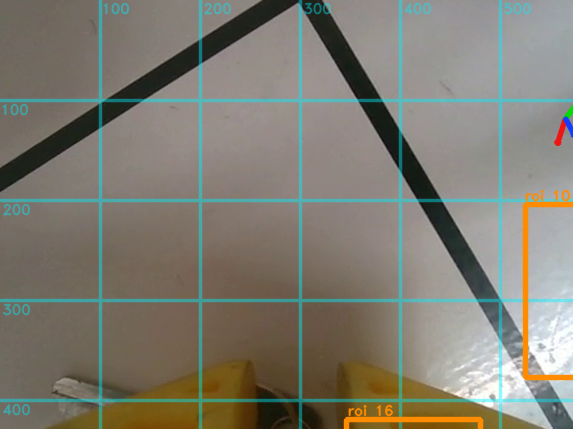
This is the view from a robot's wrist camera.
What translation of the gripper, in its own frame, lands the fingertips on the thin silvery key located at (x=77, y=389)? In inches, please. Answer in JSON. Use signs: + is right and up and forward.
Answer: {"right_in": -1.7, "up_in": -0.2, "forward_in": 0.1}
